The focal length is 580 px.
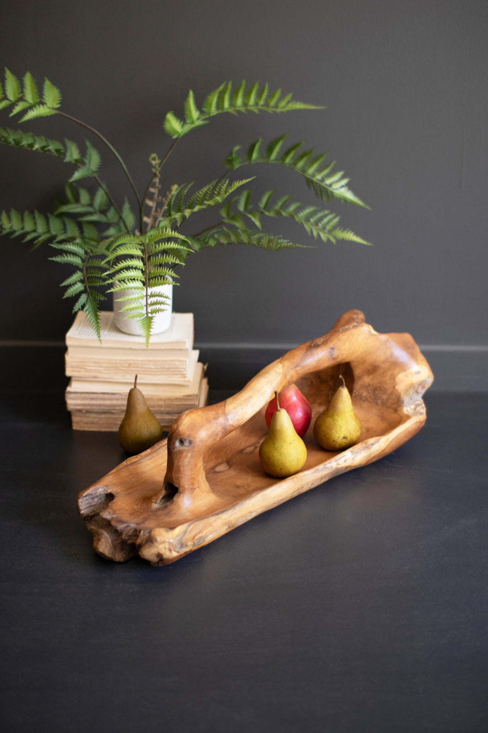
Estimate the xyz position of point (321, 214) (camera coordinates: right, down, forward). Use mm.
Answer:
(178, -349, 1335)

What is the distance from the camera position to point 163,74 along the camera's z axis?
1.37 metres

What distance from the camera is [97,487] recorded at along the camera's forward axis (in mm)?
992

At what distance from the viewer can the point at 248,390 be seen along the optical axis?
1075 millimetres

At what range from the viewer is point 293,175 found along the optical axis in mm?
1463

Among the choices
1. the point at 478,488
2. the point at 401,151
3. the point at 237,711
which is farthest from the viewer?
the point at 401,151

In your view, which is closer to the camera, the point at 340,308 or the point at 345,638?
the point at 345,638

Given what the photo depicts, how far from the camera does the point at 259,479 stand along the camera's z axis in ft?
3.65

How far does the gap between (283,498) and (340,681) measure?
14.0 inches

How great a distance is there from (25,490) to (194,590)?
0.45m

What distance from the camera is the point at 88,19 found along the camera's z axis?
4.35 feet

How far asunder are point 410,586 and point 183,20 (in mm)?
1287

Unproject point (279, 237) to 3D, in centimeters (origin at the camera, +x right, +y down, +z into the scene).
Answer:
(9, -33, 146)

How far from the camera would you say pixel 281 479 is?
1111 mm

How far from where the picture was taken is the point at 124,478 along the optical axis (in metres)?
1.03

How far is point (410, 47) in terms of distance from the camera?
1378 mm

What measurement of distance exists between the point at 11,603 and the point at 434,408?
1138 mm

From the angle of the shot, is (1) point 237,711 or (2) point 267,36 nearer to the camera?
(1) point 237,711

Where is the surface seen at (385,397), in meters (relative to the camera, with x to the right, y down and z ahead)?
(0.32, 0.07, 1.30)

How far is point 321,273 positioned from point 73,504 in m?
0.87

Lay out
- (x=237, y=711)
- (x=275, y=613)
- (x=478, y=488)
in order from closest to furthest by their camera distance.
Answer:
(x=237, y=711), (x=275, y=613), (x=478, y=488)

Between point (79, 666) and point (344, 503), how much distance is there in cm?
57
